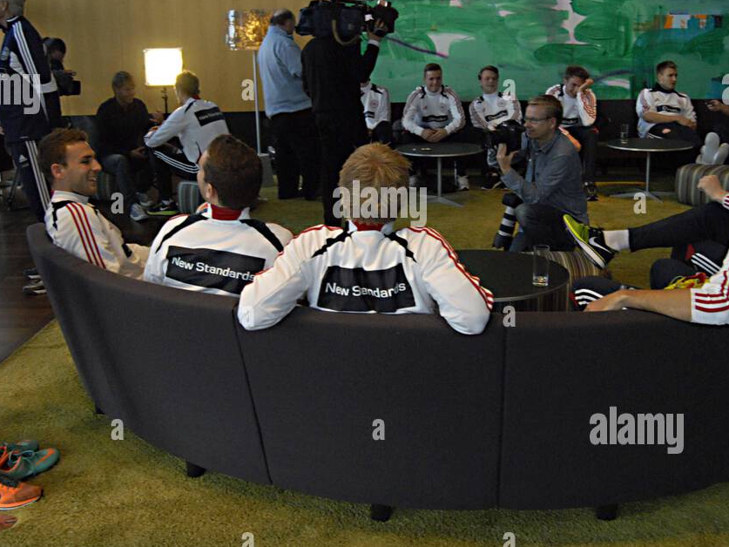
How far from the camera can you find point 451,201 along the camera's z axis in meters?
7.68

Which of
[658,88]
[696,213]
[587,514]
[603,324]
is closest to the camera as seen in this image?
[603,324]

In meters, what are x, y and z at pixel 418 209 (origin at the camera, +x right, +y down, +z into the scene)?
(0.42, -0.50, 7.15)

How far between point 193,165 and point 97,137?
862mm

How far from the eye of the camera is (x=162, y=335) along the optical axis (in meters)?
2.72

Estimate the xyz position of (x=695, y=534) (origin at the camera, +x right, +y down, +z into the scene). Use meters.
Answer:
(0.97, 0.76, 2.69)

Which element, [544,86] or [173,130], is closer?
[173,130]

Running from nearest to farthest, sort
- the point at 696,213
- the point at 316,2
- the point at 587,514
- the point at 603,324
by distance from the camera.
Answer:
the point at 603,324 < the point at 587,514 < the point at 696,213 < the point at 316,2

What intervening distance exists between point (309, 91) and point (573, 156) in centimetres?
238

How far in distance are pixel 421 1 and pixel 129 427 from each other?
6739 mm

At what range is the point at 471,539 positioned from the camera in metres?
2.69

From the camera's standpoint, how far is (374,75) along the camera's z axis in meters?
9.18

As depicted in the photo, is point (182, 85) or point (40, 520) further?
point (182, 85)

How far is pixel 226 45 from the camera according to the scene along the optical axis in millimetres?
9417

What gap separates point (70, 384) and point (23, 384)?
196 mm

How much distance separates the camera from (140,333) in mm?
2784

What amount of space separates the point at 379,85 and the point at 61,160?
5.90 m

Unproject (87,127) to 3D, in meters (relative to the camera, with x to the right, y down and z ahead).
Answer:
(-2.55, -1.35, 8.47)

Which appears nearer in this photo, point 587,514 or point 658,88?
point 587,514

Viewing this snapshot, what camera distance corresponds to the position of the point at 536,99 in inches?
183

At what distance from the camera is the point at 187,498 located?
9.70ft

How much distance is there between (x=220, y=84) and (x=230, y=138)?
6866 millimetres

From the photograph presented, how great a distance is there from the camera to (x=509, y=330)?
2375 mm
